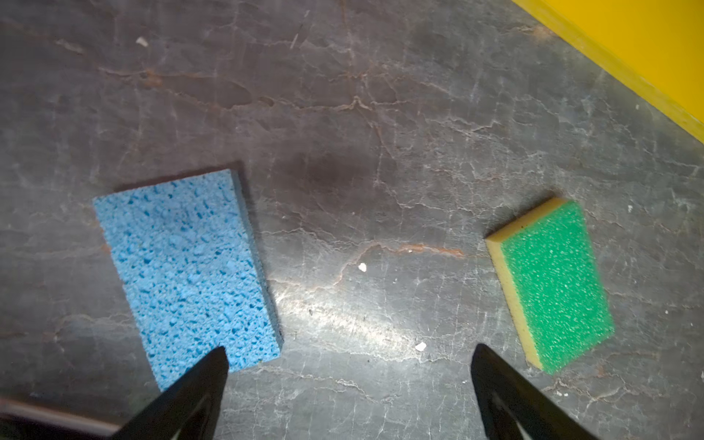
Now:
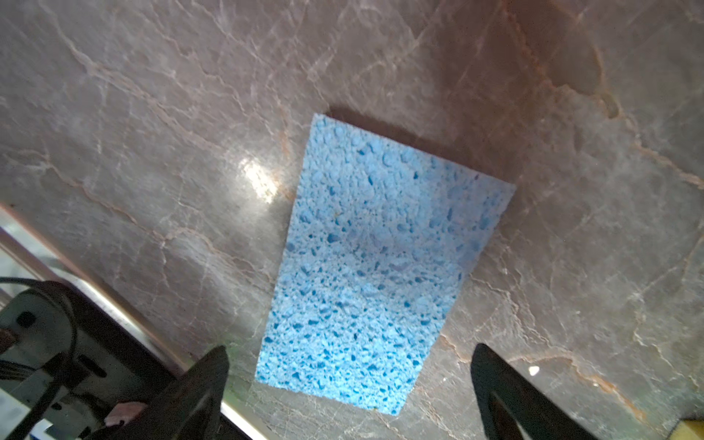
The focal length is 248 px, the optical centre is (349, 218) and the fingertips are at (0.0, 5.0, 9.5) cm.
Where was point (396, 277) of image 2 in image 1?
[204, 259]
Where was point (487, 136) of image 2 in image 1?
[214, 152]
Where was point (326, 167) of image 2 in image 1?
[115, 222]
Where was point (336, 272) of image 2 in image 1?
[164, 279]
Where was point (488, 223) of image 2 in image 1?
[229, 196]
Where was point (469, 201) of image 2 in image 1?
[210, 192]
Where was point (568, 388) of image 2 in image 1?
[395, 264]
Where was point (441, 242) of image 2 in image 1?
[213, 223]
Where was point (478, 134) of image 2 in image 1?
[208, 154]
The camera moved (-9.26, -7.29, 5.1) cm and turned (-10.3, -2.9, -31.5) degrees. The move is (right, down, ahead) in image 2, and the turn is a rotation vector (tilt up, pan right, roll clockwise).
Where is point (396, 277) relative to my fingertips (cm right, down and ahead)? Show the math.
Same point in image 1: (204, 259)
Lens distortion: small
With the camera's turn undone = (204, 259) rotated by (10.3, 2.9, 31.5) degrees = (230, 139)
Shift in x = 230 - 396 = -166 px
Pixels from centre = 230 - 349 = -119 px
Depth = (focal length * move right - pixels from centre * move ahead) / shift = (248 * (-9.26) - (-119) * 5.1) / (-166) = (-2296.48 - (-606.9)) / (-166) = -1689.58 / (-166) = 10.2 cm
Right of the camera = (x - centre x) * depth / focal length = (396 - 349) * 10.2 / 248 = 1.9 cm
Down from the camera = (y - centre y) * depth / focal length = (277 - 218) * 10.2 / 248 = 2.4 cm
Offset = (right, down, depth) - fingertips = (1.9, 2.4, 10.2) - (0.0, 5.0, 9.5) = (1.9, -2.6, 0.7) cm
Is that point where the fingertips would close? no
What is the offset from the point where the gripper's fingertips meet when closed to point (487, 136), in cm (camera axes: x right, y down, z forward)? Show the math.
Same point in image 1: (214, 152)
Lens distortion: small
With the camera's turn undone = (214, 152) rotated by (10.3, 2.9, 31.5) degrees = (288, 42)
Shift in x = 288 - 487 = -199 px
Pixels from centre = 288 - 349 = -61 px
Depth = (focal length * move right - pixels from centre * move ahead) / shift = (248 * (-9.26) - (-61) * 5.1) / (-199) = (-2296.48 - (-311.1)) / (-199) = -1985.38 / (-199) = 10.0 cm
Right of the camera ≈ 5.6 cm
Down from the camera ≈ -3.1 cm
Offset = (right, down, depth) - fingertips = (5.6, -3.1, 10.0) - (0.0, 5.0, 9.5) = (5.6, -8.1, 0.5) cm
Is that point where the fingertips would close? no
